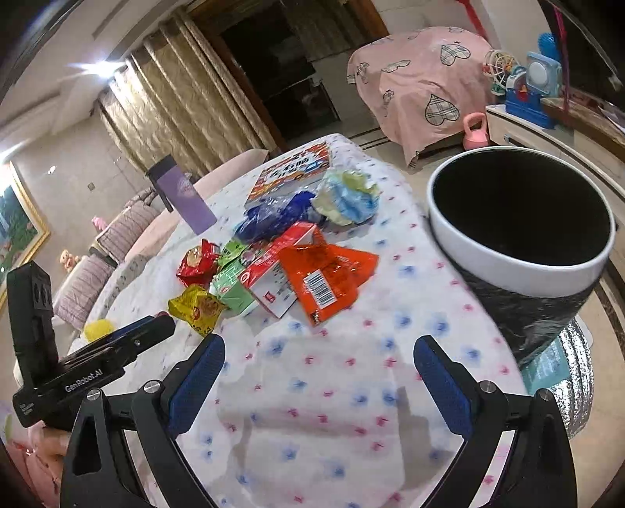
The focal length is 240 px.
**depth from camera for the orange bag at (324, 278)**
Judging by eye, the orange bag at (324, 278) is 19.2 cm from the camera.

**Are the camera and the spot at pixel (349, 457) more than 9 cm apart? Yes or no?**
yes

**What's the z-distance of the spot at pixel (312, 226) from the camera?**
The spot at pixel (312, 226) appears at a camera distance of 21.7 cm.

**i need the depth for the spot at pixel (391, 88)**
The estimated depth of the spot at pixel (391, 88) from the camera is 110.1 cm.

